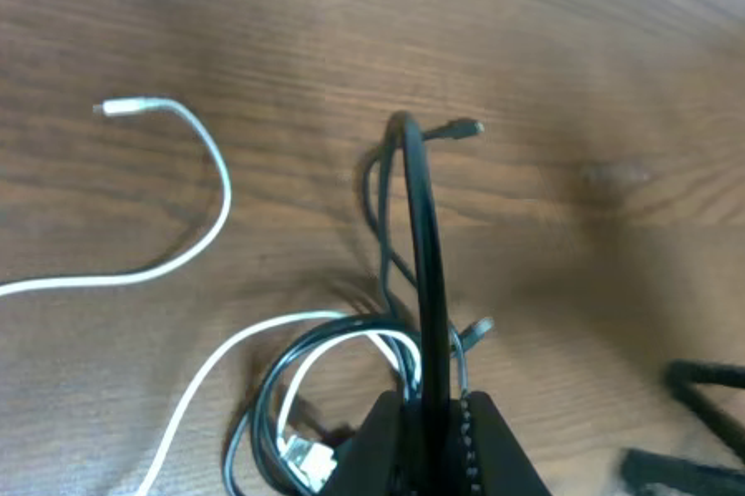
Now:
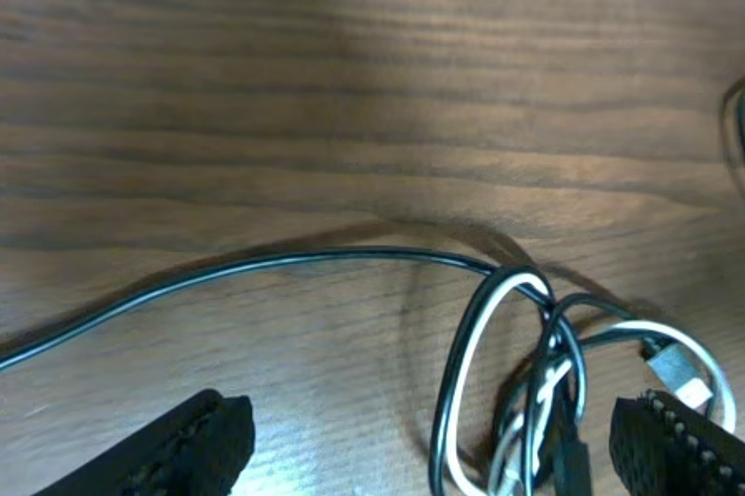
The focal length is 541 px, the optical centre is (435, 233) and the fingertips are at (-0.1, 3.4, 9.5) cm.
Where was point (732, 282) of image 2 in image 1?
[512, 273]
